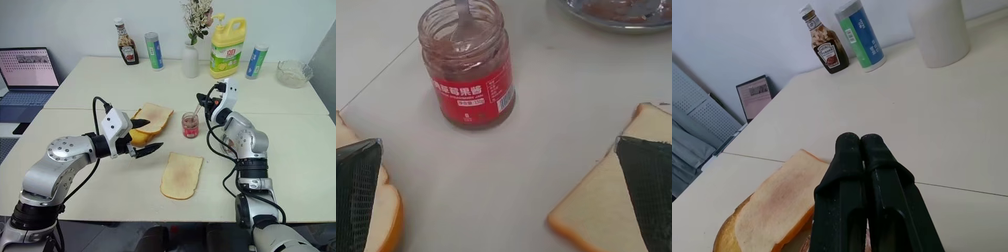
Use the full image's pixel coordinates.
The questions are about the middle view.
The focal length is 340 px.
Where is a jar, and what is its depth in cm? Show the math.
Location: (468, 65)
Edges: (428, 71), (509, 54)
Size in the image = √((509 − 428)² + (71 − 54)²) = 83 px
Physical size ≈ 5.3 cm
Depth = focal length × physical size / size in the image = 340 × 5.3 / 83 = 21.7 cm
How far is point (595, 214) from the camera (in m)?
0.184
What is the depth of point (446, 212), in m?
0.216
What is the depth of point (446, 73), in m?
0.207
